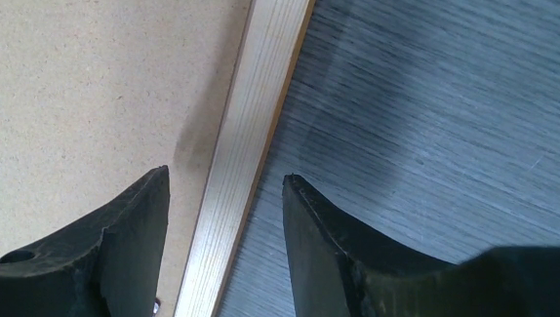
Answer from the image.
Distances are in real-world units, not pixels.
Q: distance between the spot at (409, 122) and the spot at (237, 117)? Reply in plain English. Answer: distance from the spot at (409, 122) to the spot at (237, 117) is roughly 5.8 centimetres
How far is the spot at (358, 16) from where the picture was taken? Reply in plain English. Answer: The picture puts the spot at (358, 16) at a depth of 13.3 centimetres.
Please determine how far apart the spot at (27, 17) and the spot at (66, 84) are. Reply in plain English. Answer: The actual distance between the spot at (27, 17) and the spot at (66, 84) is close to 2.8 centimetres.
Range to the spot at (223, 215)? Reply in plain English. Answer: Seen from the camera, the spot at (223, 215) lies at a depth of 16.6 centimetres.
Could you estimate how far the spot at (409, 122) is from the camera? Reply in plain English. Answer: In camera coordinates, the spot at (409, 122) has a depth of 14.4 centimetres.
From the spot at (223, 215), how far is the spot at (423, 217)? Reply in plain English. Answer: The vector from the spot at (223, 215) to the spot at (423, 217) has a length of 7.3 centimetres.
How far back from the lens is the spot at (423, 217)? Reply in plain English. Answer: From the viewpoint of this photo, the spot at (423, 217) is 15.8 centimetres away.
